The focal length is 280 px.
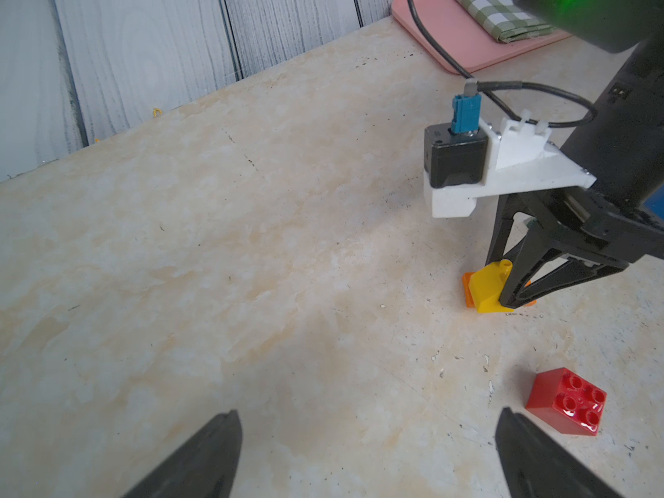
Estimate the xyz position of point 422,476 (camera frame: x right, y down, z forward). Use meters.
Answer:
(0.069, 0.160, 0.199)

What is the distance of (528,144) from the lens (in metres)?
0.151

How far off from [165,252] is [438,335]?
0.285 metres

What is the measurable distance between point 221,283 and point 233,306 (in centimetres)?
2.8

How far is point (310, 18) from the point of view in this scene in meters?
0.441

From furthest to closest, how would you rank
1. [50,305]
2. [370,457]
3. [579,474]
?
[50,305]
[370,457]
[579,474]

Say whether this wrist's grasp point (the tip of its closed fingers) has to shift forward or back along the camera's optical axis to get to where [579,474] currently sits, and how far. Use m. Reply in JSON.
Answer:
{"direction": "back", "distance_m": 0.036}

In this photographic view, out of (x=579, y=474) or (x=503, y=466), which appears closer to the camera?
(x=579, y=474)

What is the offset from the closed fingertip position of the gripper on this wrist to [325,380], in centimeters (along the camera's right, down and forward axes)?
(-1.4, 5.1, 14.3)

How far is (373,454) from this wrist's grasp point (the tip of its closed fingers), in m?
0.151

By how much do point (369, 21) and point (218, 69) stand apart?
10.37 inches

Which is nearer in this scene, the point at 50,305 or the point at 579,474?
the point at 579,474

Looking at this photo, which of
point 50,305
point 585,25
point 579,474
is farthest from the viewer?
point 50,305

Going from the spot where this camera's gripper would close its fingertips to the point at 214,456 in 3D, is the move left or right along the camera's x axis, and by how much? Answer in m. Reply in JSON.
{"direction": "left", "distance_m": 0.043}

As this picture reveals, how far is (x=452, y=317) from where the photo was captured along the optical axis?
249 millimetres

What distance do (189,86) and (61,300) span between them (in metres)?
0.298

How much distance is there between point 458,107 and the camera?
14.5 cm

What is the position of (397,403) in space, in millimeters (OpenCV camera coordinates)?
(55, 120, 222)

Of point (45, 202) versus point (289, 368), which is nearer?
point (289, 368)

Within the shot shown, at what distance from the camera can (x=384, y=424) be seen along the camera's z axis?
216mm

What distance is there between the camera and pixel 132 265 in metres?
0.304

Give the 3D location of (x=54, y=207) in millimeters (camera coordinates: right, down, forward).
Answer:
(-309, -43, 347)

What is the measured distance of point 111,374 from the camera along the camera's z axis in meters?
0.256

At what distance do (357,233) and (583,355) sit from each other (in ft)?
0.759

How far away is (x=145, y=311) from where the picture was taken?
0.280 m

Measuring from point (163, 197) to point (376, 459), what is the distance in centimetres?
33.4

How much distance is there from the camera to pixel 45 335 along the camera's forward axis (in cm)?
27.9
